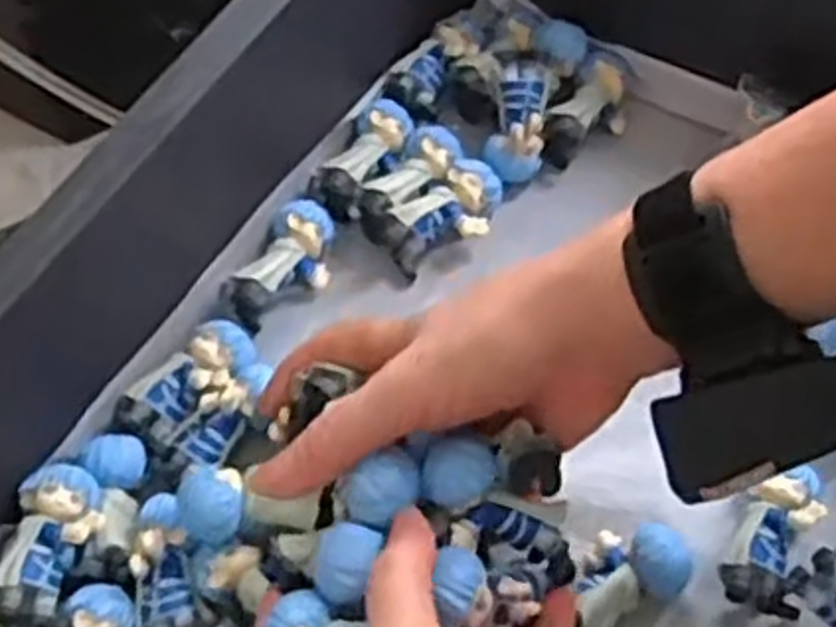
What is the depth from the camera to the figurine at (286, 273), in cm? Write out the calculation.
Edges: (329, 211), (240, 323)
Physical size across the line of sight ≈ 6.5 cm
Size in the image = √((329 - 240)² + (323 - 211)²) = 143 px
Focal length ≈ 1140 px
Distance = focal length × physical size / size in the image = 1140 × 6.5 / 143 = 51.8 cm
